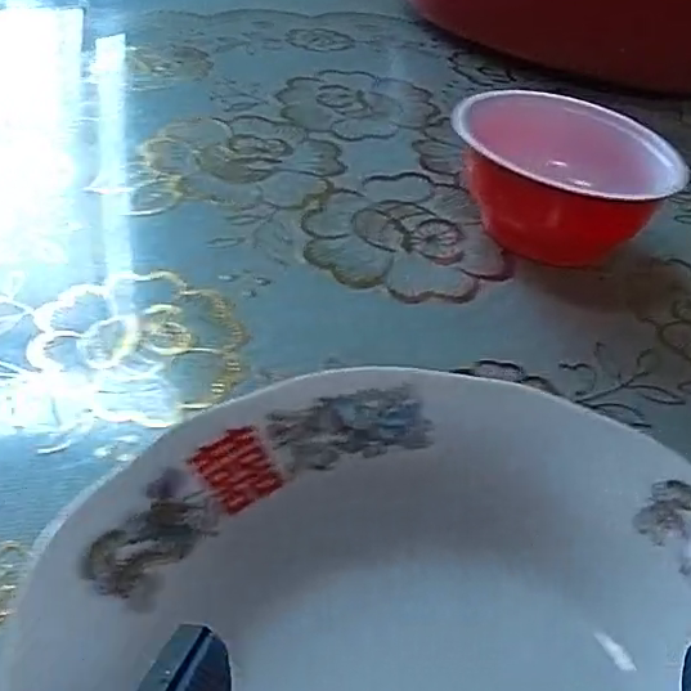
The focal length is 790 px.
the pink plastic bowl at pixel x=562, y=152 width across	0.09 m
